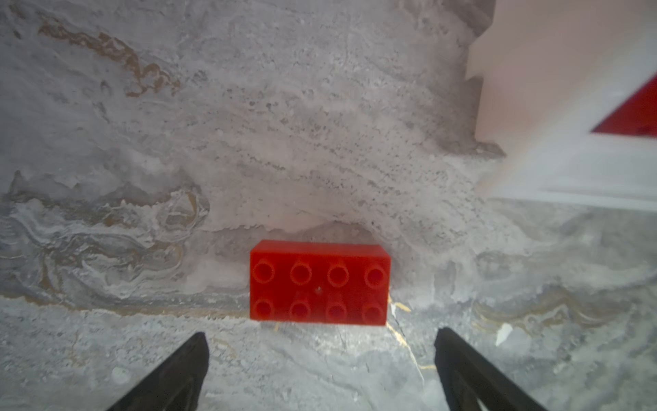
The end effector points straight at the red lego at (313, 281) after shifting 0.3 cm to the left and 1.4 cm up.
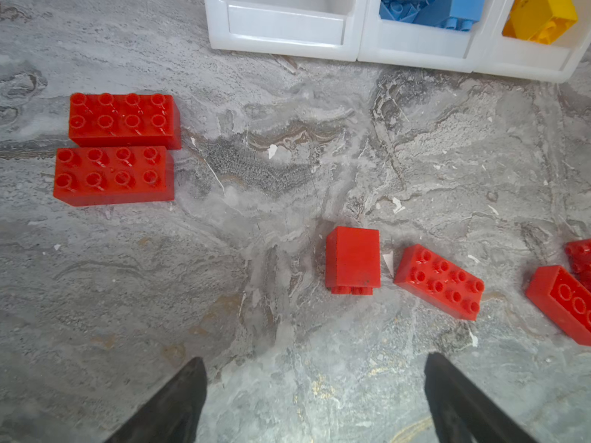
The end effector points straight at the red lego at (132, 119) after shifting 12.5 cm to the left and 7.1 cm up.
